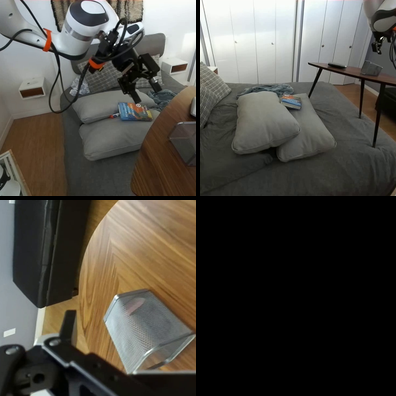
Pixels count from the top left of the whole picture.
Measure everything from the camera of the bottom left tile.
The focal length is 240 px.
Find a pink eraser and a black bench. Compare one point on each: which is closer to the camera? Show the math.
Pink eraser: at (134, 305), depth ≈ 37.2 cm
Black bench: at (49, 237), depth ≈ 171.8 cm
Depths: 37.2 < 171.8
Answer: pink eraser
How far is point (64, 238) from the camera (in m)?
1.796
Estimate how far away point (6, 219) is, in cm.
194.4
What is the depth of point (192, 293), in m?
0.357
